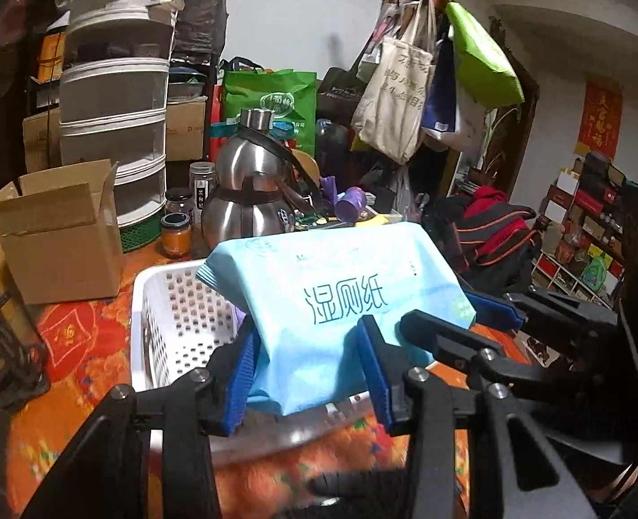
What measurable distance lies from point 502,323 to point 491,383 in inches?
2.16

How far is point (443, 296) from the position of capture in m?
0.147

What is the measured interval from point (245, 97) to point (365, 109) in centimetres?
47.5

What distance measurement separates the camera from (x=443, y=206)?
37.43 inches

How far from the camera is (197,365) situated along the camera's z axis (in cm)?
30.2

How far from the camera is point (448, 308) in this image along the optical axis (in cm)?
14.3

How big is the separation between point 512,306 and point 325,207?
0.571 m

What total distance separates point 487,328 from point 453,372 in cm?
16.4

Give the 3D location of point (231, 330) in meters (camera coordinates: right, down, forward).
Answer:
(-0.120, 0.099, 0.360)

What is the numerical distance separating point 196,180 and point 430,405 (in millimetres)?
573

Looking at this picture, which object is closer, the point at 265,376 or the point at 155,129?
the point at 265,376

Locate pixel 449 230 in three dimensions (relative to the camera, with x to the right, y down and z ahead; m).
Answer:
(0.445, -0.097, 0.861)

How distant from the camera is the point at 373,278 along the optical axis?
14.2 centimetres

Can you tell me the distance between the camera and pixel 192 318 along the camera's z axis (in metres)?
0.323

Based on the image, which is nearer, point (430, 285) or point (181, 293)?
point (430, 285)

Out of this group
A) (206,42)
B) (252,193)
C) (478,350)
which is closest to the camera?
(478,350)

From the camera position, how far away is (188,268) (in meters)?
0.289

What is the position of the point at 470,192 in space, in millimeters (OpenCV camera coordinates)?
(1208, -515, 1899)

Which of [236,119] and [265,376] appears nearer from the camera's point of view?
[265,376]

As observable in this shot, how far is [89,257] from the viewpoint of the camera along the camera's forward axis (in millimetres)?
304

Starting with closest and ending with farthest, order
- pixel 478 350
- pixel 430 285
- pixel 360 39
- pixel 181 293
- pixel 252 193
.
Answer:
pixel 478 350 < pixel 430 285 < pixel 181 293 < pixel 252 193 < pixel 360 39

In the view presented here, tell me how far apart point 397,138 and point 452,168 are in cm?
150.3

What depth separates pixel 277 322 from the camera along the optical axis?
0.376 ft
